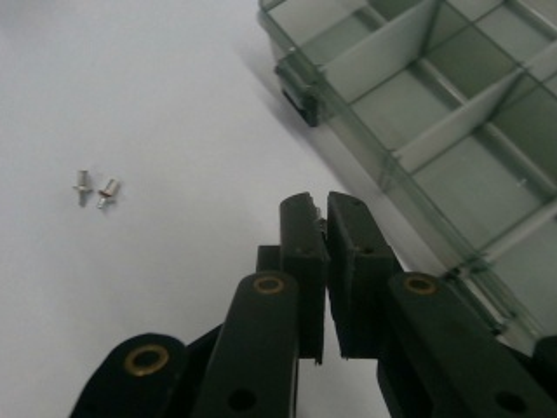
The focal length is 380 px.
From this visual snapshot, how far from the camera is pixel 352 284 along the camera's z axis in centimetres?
7.6

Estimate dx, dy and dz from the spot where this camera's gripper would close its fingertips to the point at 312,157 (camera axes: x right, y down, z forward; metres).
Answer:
(0.006, -0.032, 0.079)

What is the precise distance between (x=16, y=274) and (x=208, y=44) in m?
0.162

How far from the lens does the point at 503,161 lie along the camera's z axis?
0.175 m

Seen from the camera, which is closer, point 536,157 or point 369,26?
point 536,157

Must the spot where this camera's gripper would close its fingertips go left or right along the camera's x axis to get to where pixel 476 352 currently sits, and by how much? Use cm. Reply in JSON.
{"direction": "right", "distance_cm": 1.8}

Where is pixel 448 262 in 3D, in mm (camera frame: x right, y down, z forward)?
(69, 22, 153)

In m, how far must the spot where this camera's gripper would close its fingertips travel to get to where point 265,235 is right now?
0.072

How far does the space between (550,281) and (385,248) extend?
0.409 ft

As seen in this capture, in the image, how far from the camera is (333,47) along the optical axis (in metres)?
0.207

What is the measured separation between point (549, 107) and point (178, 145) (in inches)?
6.68

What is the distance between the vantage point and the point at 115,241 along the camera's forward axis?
7.58 inches

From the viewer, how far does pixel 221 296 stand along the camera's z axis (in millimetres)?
177

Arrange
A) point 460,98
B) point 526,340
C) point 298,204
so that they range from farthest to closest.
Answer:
point 460,98, point 526,340, point 298,204

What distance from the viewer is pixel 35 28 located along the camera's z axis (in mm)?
244

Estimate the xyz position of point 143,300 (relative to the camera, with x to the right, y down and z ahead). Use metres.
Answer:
(-0.064, 0.044, 0.181)

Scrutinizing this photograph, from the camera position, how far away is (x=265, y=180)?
0.191 m

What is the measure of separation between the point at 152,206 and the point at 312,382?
4.51 inches

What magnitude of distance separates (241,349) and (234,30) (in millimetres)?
209

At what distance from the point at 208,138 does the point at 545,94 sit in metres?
0.152

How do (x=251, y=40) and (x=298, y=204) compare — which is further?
(x=251, y=40)

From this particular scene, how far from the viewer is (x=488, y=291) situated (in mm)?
128

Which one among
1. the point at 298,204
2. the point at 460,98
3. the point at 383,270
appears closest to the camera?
the point at 383,270

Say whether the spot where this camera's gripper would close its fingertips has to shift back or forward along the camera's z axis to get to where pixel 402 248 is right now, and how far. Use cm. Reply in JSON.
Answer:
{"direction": "forward", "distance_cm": 5.9}

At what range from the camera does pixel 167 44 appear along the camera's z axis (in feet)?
0.739

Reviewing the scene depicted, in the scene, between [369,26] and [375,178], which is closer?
[375,178]

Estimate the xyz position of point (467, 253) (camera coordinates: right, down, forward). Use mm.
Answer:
(65, 15, 129)
